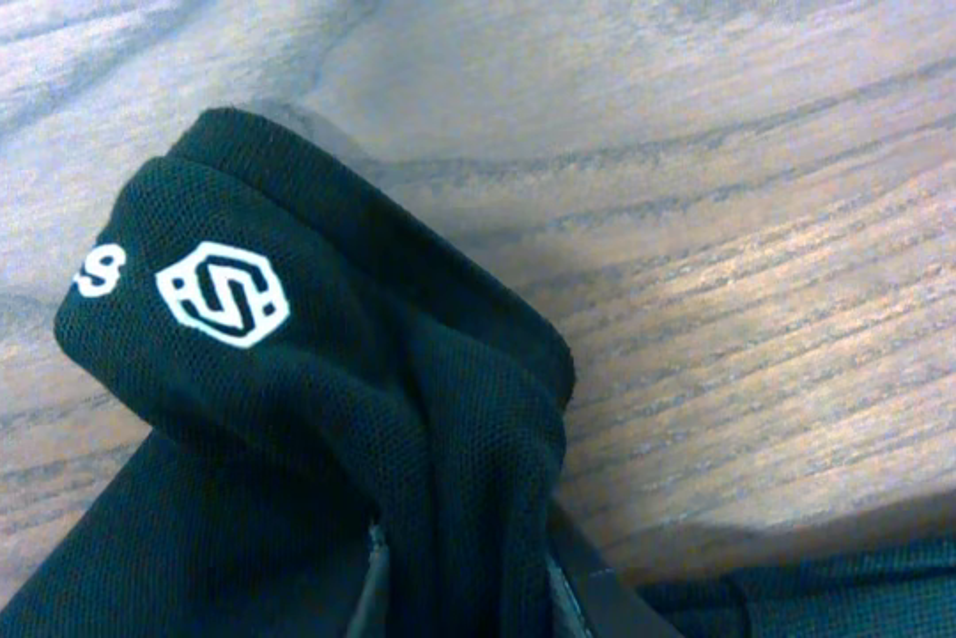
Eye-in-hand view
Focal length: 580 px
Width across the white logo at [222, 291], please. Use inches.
0.7 inches

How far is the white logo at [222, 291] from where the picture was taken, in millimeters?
101 millimeters

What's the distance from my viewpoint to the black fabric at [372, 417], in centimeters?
10.0 centimeters

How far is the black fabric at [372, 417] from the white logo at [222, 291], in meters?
0.034 meters

